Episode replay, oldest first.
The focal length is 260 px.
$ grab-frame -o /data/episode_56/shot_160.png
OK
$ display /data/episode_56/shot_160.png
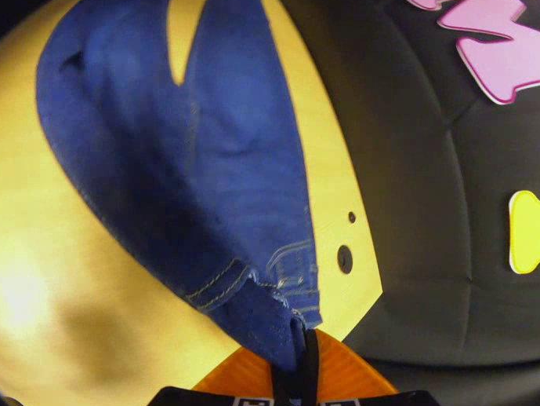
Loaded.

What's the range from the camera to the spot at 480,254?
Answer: about 29.4 centimetres
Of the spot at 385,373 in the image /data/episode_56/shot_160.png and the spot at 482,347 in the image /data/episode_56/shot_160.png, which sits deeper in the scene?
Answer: the spot at 385,373 in the image /data/episode_56/shot_160.png
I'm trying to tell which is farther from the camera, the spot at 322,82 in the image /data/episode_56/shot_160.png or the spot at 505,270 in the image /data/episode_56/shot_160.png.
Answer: the spot at 322,82 in the image /data/episode_56/shot_160.png
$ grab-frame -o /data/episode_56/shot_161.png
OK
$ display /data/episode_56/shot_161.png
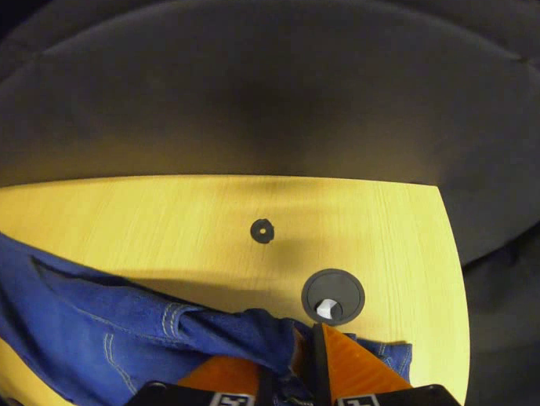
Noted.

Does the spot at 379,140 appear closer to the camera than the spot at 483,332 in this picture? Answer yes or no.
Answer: yes
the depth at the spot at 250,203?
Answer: about 22.7 centimetres
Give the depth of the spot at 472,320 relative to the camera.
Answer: about 38.4 centimetres
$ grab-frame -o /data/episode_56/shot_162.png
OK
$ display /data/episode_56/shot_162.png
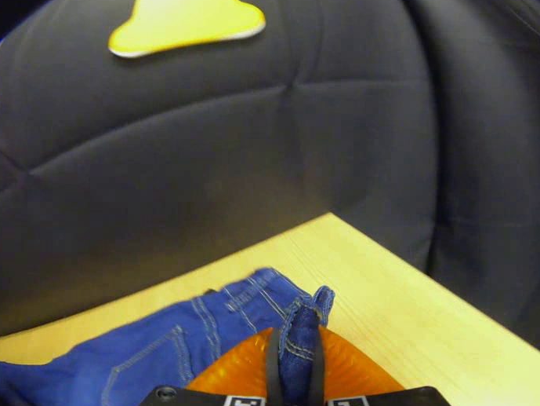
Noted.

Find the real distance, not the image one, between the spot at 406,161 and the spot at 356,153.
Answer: about 11.3 centimetres
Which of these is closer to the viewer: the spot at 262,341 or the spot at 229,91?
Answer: the spot at 262,341
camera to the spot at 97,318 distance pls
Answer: about 25.2 centimetres
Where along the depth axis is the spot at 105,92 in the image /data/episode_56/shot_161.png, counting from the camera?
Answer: about 13.6 centimetres
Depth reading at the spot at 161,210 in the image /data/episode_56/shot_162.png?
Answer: about 25.3 centimetres
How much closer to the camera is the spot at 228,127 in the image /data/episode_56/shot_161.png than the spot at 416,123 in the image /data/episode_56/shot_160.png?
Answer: 16.4 centimetres
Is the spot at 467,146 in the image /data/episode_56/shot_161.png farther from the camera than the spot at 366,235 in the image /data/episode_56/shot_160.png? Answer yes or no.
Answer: no
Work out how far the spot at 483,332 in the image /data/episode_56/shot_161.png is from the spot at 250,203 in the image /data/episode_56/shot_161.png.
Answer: about 60.9 centimetres
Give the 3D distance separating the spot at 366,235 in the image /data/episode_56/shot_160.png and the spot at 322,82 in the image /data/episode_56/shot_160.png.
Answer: about 35.1 centimetres
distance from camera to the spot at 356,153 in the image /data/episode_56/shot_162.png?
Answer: about 31.3 centimetres
